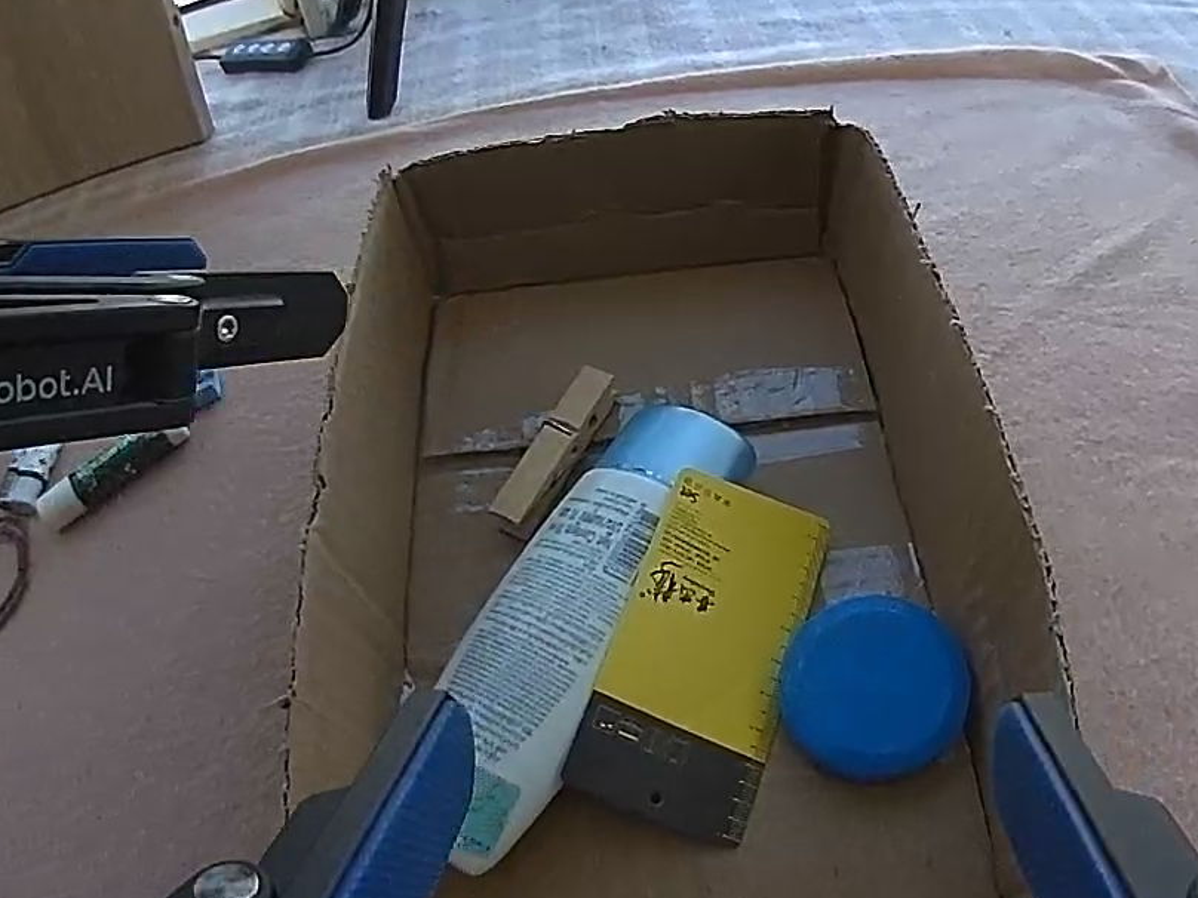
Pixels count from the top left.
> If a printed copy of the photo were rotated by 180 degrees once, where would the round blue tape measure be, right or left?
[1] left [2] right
1
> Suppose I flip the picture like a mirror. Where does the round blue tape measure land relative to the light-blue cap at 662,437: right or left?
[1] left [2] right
1
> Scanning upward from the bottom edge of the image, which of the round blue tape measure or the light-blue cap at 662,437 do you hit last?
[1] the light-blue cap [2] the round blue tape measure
1
